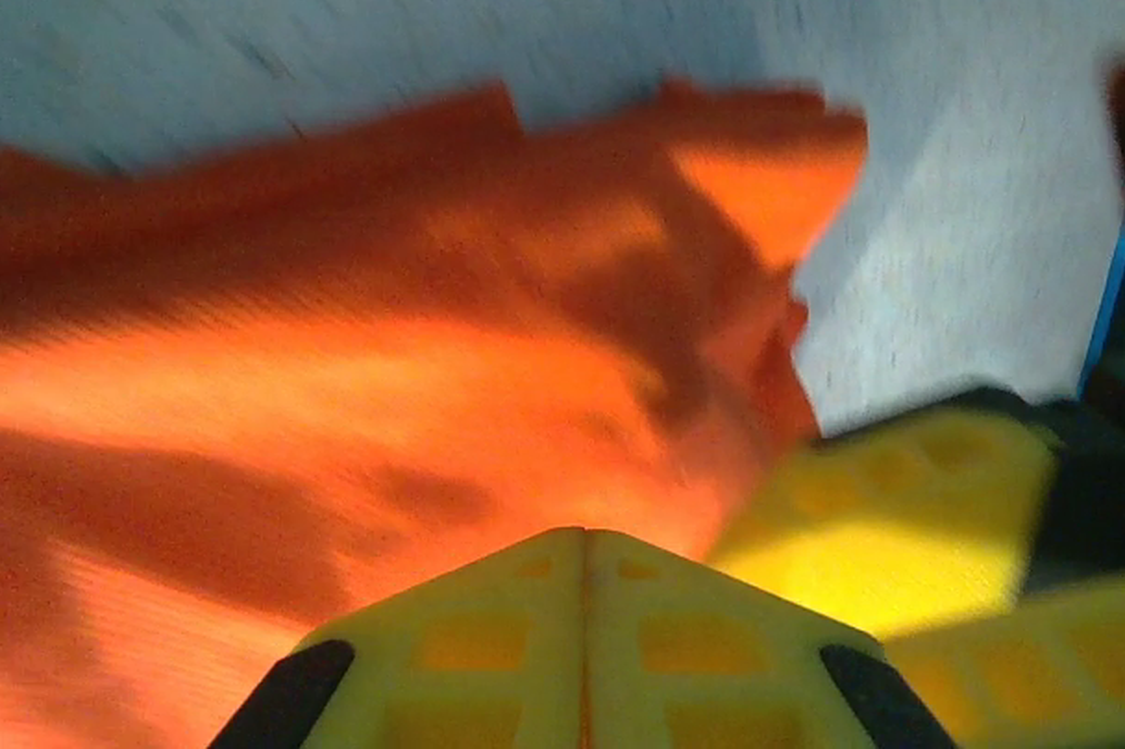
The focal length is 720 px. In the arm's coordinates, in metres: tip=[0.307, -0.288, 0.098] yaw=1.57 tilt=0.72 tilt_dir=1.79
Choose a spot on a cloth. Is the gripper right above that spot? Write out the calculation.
Cloth: pixel (352, 378)
Where the gripper would land: (404, 427)
Offset right in the picture: about -0.009 m
Offset up in the picture: about 0.013 m
Picture right, in the arm's axes = (cos(yaw), sin(yaw)) = (cos(1.57), sin(1.57)) = (0.001, 1.000)
Picture up, in the arm's axes = (-sin(yaw), cos(yaw)) = (-1.000, 0.001)
Move = offset right * picture right + offset up * picture up = -0.009 * (0.001, 1.000) + 0.013 * (-1.000, 0.001) = (-0.013, -0.009) m
Goal = tip + move = (0.307, -0.288) + (-0.013, -0.009) = (0.294, -0.297) m
Length of the move = sqrt((-0.013)^2 + (-0.009)^2) = 0.016 m
Lined up (within 0.02 m)? 0.016 < 0.02, so yes
